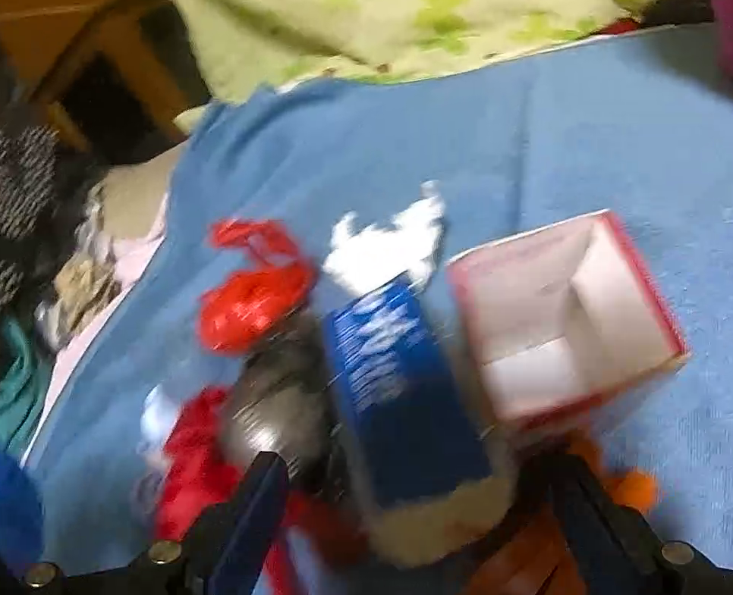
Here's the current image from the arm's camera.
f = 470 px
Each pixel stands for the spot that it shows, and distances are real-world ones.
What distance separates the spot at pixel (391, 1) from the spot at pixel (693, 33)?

About 454 millimetres.

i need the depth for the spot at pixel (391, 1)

Estimated at 636 millimetres.

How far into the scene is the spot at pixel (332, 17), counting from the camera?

Somewhere near 666 millimetres.

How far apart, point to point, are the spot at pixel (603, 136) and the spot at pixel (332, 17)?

563 millimetres

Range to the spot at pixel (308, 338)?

The spot at pixel (308, 338) sits about 232 millimetres away.

